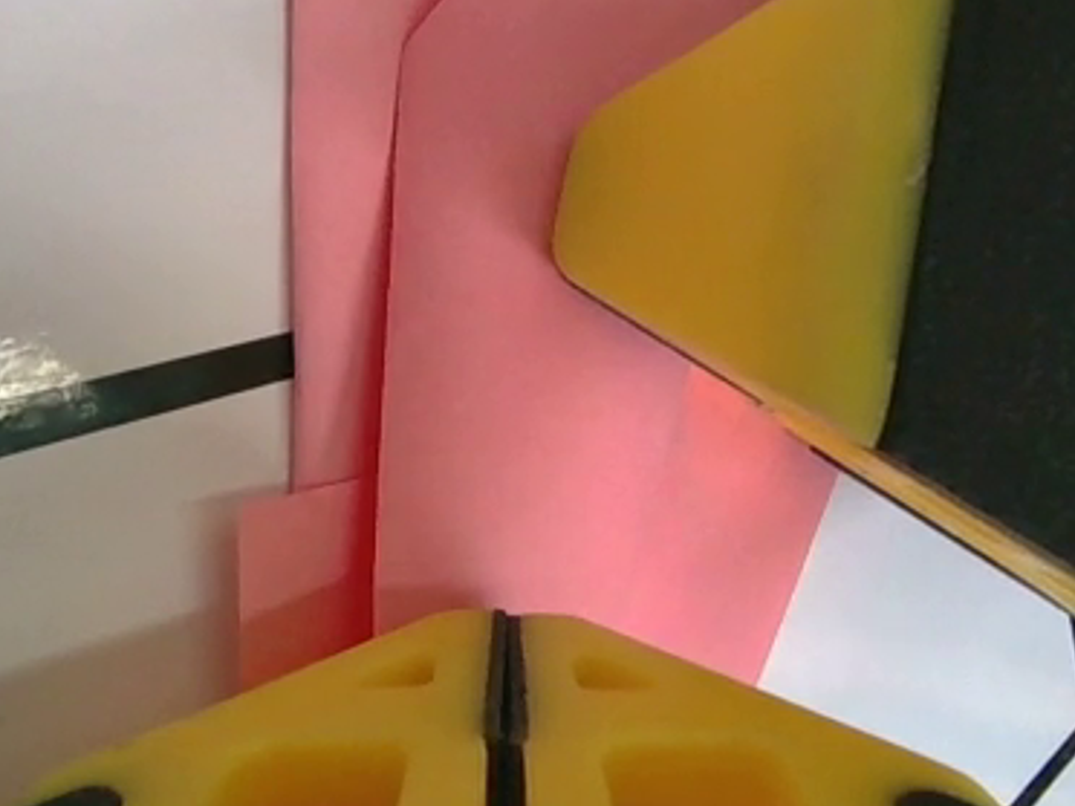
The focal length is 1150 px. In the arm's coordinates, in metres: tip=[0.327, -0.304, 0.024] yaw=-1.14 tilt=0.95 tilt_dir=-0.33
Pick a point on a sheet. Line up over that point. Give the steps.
Sheet: pixel (498, 244)
Spot straight below the gripper: (396, 643)
Offset right in the image ≈ 0.010 m
Offset up in the image ≈ 0.037 m
Image right, in the arm's axes = (cos(yaw), sin(yaw)) = (cos(-1.14), sin(-1.14)) = (0.418, -0.909)
Image up, in the arm's axes = (-sin(yaw), cos(yaw)) = (0.909, 0.418)
Move = offset right * image right + offset up * image up = 0.010 * (0.418, -0.909) + 0.037 * (0.909, 0.418) = (0.038, 0.006) m
Goal = tip + move = (0.327, -0.304) + (0.038, 0.006) = (0.365, -0.298) m
Length of the move = sqrt(0.038^2 + 0.006^2) = 0.038 m
Lined up before moving (within 0.02 m)? 0.038 >= 0.02, so no
